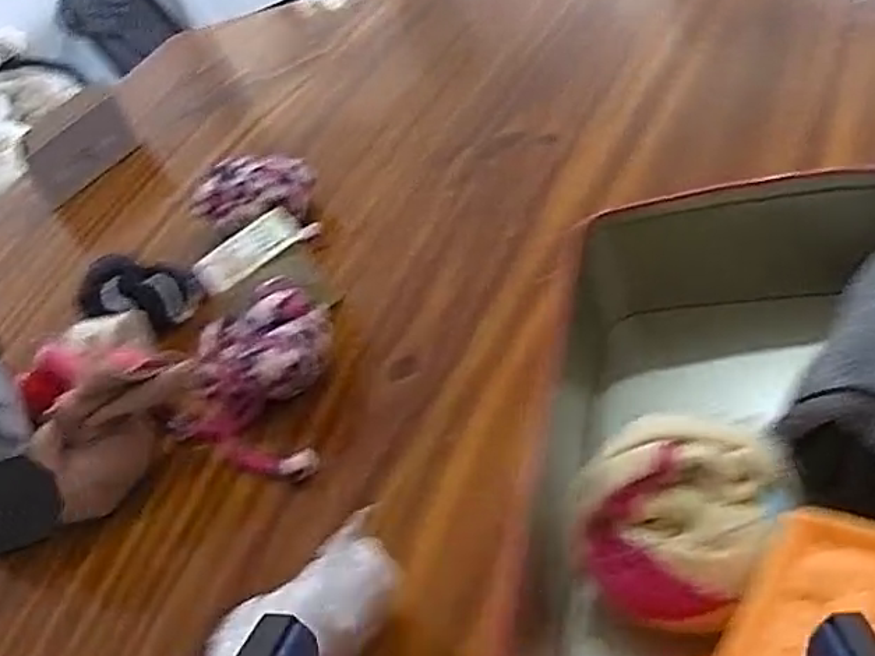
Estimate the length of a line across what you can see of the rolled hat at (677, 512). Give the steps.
Actual span: about 6.1 cm
Edge pixels: (656, 631), (694, 420)
Apparent span = sqrt((694 - 656)^2 + (631 - 420)^2) = 214 px
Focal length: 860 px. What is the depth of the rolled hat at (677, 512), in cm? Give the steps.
Distance from the camera = focal length * actual span / apparent span = 860 * 6.1 / 214 = 24.5 cm
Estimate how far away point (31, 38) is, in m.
1.767
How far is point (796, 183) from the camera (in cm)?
30.0
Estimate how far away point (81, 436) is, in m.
0.354
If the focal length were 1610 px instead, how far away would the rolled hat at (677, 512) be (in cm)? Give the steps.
Distance from the camera = focal length * actual span / apparent span = 1610 * 6.1 / 214 = 45.9 cm
